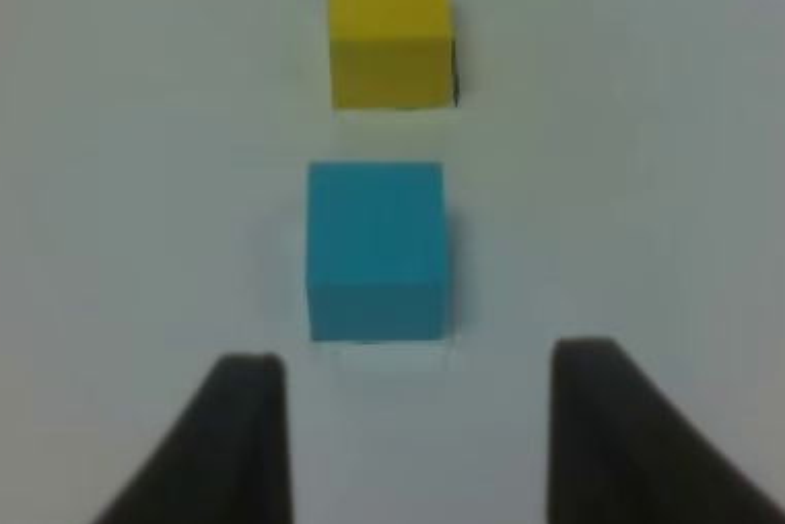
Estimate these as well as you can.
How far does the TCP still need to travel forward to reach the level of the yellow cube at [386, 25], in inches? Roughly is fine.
11 inches
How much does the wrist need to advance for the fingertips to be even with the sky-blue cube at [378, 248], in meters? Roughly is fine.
0.22 meters
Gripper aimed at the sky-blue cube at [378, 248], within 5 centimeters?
no
